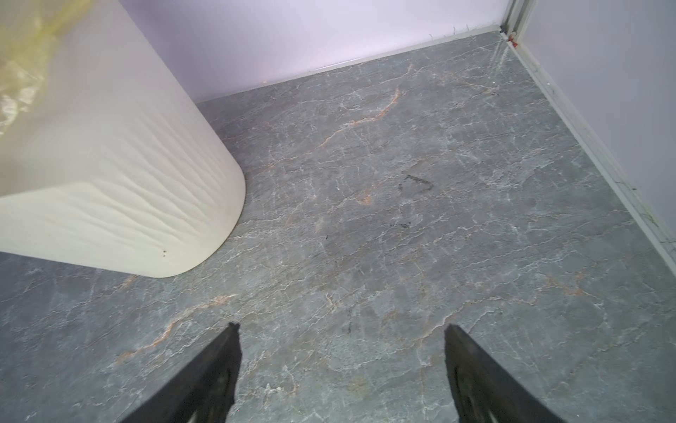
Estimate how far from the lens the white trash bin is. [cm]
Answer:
18.9 cm
